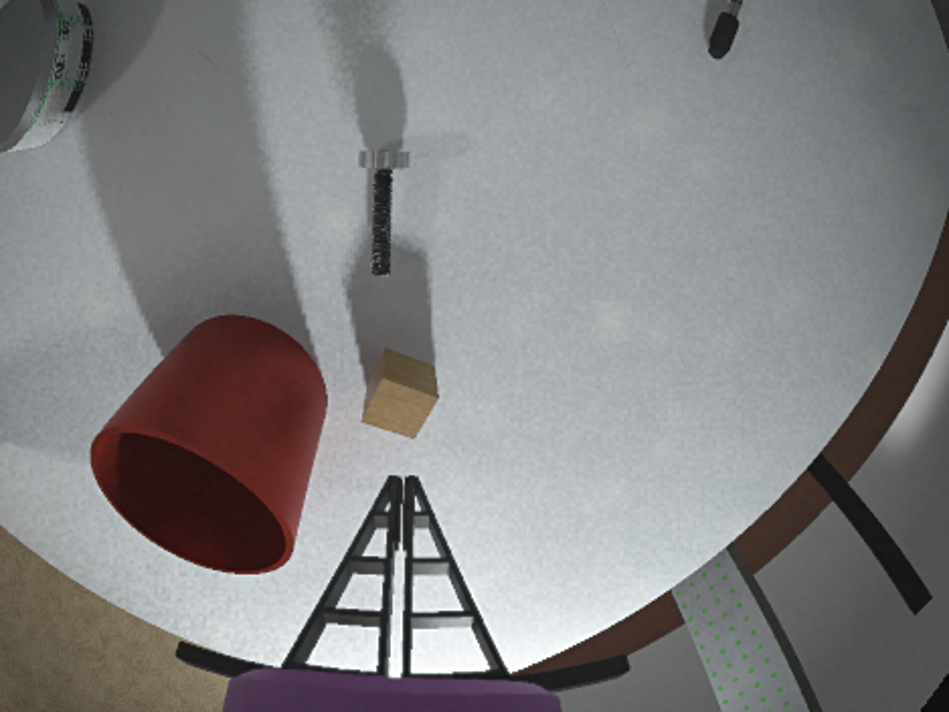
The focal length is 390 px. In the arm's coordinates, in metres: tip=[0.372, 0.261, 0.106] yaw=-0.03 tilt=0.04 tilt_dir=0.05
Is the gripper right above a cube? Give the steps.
Cube: pixel (399, 395)
Spot straight below the gripper: (403, 428)
Offset right in the image ≈ -0.002 m
Offset up in the image ≈ 0.019 m
Image right, in the arm's axes = (cos(yaw), sin(yaw)) = (cos(-0.03), sin(-0.03)) = (1.000, -0.030)
Image up, in the arm's axes = (-sin(yaw), cos(yaw)) = (0.030, 1.000)
Move = offset right × image right + offset up × image up = -0.002 × (1.000, -0.030) + 0.019 × (0.030, 1.000) = (-0.001, 0.019) m
New position = tip + move = (0.372, 0.261) + (-0.001, 0.019) = (0.371, 0.280) m
Length of the move = √((-0.001)² + 0.019²) = 0.019 m
Lined up (within 0.02 m)? 0.019 < 0.02, so yes
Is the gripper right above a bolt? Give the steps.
Bolt: pixel (383, 203)
Spot straight below the gripper: (403, 428)
Offset right in the image ≈ -0.005 m
Offset up in the image ≈ 0.096 m
Image right, in the arm's axes = (cos(yaw), sin(yaw)) = (cos(-0.03), sin(-0.03)) = (1.000, -0.030)
Image up, in the arm's axes = (-sin(yaw), cos(yaw)) = (0.030, 1.000)
Move = offset right × image right + offset up × image up = -0.005 × (1.000, -0.030) + 0.096 × (0.030, 1.000) = (-0.002, 0.096) m
New position = tip + move = (0.372, 0.261) + (-0.002, 0.096) = (0.370, 0.357) m
Length of the move = √((-0.002)² + 0.096²) = 0.096 m
Lined up (within 0.02 m)? 0.096 ≥ 0.02, so no
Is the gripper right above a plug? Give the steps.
Plug: pixel (727, 25)
Spot straight below the gripper: (403, 428)
Offset right in the image ≈ 0.153 m
Offset up in the image ≈ 0.197 m
Image right, in the arm's axes = (cos(yaw), sin(yaw)) = (cos(-0.03), sin(-0.03)) = (1.000, -0.030)
Image up, in the arm's axes = (-sin(yaw), cos(yaw)) = (0.030, 1.000)
Move = offset right × image right + offset up × image up = 0.153 × (1.000, -0.030) + 0.197 × (0.030, 1.000) = (0.159, 0.192) m
New position = tip + move = (0.372, 0.261) + (0.159, 0.192) = (0.531, 0.453) m
Length of the move = √(0.159² + 0.192²) = 0.249 m
Lined up (within 0.02 m)? 0.249 ≥ 0.02, so no
